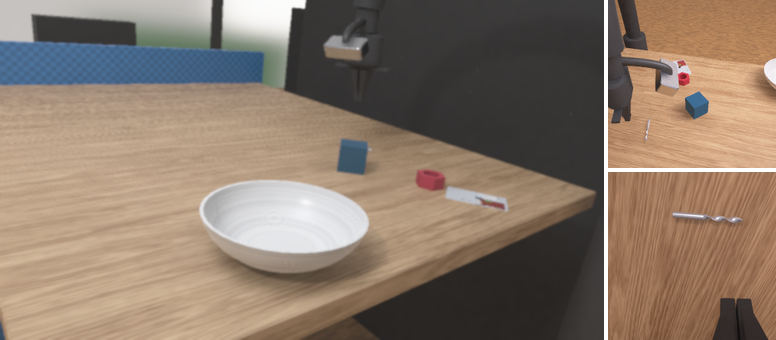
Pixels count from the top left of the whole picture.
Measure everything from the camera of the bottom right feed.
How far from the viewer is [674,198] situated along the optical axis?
0.578 feet

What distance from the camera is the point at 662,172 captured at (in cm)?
16.8

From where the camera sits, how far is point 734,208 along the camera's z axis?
17.0 centimetres

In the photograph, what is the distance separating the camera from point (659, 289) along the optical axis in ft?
0.753

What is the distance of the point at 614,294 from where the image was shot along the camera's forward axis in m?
0.245

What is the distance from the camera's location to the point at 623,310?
10.05 inches

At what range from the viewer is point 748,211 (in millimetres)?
169

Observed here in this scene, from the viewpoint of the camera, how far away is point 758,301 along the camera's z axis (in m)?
0.214
